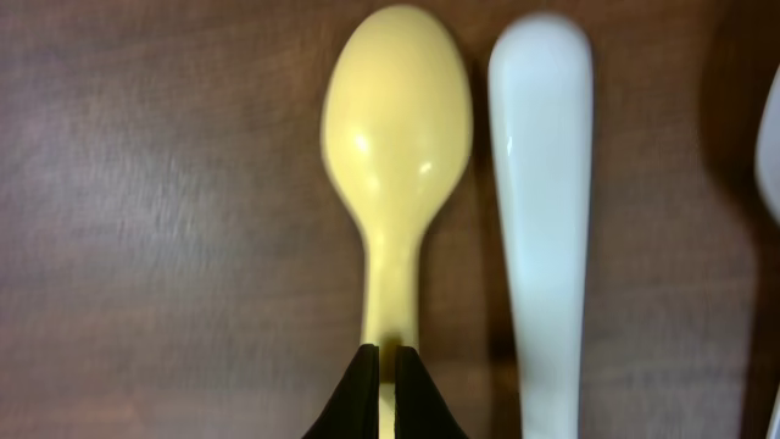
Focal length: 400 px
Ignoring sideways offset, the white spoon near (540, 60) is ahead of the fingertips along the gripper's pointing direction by two centimetres.
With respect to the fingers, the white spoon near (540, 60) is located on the right.
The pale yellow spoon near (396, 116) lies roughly six centimetres from the fingertips.
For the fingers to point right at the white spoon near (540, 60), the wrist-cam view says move up.
